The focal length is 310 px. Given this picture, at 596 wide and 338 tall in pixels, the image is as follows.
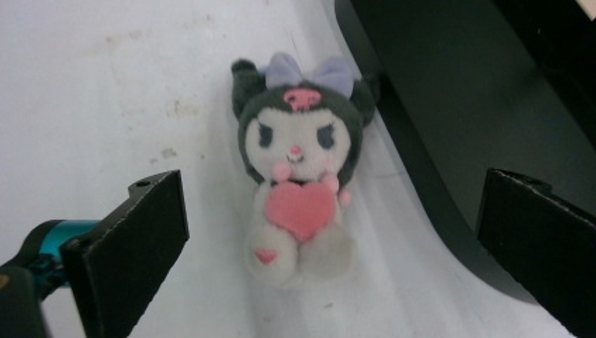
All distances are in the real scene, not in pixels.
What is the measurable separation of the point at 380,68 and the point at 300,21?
0.257 feet

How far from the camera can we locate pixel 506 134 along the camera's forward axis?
0.675 ft

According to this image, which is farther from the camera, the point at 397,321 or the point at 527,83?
the point at 527,83

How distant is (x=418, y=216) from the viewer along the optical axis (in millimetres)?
184

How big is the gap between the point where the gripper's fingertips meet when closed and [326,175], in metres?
0.03

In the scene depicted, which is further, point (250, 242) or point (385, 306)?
point (385, 306)

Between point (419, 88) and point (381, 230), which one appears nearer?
point (381, 230)

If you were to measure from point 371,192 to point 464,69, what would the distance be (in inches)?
4.75

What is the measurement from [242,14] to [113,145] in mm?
129

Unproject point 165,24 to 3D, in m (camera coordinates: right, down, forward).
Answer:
(-0.095, -0.103, 0.218)

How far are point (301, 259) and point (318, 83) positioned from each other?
0.09 m

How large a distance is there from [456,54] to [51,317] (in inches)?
11.77

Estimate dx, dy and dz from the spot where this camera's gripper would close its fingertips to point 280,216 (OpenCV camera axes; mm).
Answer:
(-16, 13, 12)

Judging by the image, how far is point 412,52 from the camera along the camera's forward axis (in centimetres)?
22.3

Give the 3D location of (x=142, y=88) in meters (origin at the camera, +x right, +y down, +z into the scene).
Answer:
(-0.102, -0.053, 0.200)

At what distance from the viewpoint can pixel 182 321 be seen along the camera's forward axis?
15.6 cm

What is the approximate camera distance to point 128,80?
0.20 m

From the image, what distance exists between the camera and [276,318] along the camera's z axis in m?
0.16

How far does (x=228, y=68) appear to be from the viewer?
209mm

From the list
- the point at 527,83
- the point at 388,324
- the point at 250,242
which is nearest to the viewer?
the point at 250,242

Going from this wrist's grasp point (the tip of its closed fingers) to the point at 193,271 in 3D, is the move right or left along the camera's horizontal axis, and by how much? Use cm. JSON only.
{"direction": "left", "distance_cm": 6.5}

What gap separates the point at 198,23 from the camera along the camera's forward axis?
0.722ft

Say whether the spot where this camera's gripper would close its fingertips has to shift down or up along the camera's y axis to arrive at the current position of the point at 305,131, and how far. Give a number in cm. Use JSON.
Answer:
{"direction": "up", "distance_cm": 2.3}

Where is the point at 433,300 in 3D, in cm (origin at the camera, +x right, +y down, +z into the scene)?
(7.5, 7.3, 16.8)

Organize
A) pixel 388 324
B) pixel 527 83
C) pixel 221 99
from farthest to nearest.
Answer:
pixel 527 83 → pixel 221 99 → pixel 388 324

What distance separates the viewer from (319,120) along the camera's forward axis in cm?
14.2
